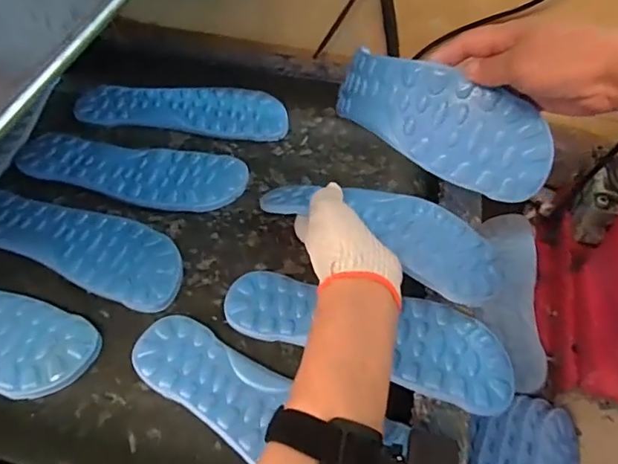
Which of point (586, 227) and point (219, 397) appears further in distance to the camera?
point (586, 227)

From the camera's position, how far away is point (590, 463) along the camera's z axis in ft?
1.617

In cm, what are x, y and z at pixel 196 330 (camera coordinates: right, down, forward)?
(-9.7, 8.5, 44.8)

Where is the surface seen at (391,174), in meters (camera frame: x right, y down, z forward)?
(0.091, -0.063, 0.566)

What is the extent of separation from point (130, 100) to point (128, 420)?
0.385m

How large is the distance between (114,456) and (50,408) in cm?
6.9

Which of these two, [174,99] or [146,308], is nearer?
[146,308]

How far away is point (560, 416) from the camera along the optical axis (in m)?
0.474

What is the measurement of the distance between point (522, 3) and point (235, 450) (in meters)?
0.551

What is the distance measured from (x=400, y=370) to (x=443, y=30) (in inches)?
16.74

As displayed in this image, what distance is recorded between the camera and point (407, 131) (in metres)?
0.413

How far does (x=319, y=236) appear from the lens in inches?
15.15

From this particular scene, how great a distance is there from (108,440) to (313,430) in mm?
202

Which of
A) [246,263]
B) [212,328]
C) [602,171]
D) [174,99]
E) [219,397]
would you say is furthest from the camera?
[174,99]

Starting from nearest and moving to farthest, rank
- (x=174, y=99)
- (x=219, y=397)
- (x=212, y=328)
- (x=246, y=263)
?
(x=219, y=397)
(x=212, y=328)
(x=246, y=263)
(x=174, y=99)

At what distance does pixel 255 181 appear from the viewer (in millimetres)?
564

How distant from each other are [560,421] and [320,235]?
29.3cm

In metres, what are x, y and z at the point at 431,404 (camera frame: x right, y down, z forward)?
(0.098, 0.137, 0.409)

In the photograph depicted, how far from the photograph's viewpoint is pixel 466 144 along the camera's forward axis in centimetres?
40.5

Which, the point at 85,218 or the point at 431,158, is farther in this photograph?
the point at 85,218

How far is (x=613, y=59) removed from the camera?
29.8cm

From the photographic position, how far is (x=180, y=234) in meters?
0.521

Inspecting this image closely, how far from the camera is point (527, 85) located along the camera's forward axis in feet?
1.114
